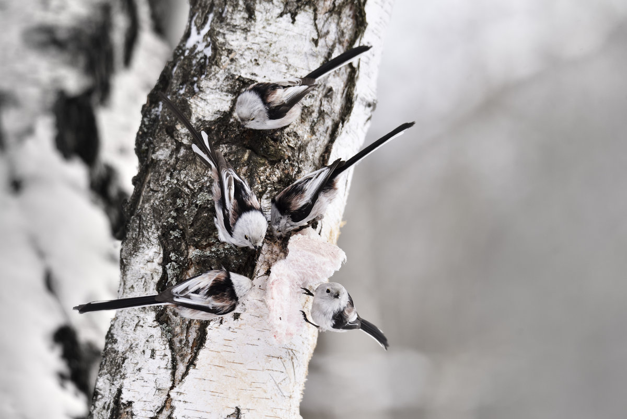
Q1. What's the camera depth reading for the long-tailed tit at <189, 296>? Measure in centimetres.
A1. 38.8cm.

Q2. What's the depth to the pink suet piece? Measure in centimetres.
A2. 42.5cm.

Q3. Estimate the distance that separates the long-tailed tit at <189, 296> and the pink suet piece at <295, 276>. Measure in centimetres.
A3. 8.6cm.

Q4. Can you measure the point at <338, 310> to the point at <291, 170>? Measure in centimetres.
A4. 12.5cm.

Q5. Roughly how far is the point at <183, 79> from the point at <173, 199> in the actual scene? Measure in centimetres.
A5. 11.9cm.

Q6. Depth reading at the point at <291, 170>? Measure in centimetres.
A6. 45.4cm.

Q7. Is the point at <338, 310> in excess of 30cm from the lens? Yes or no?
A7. Yes.

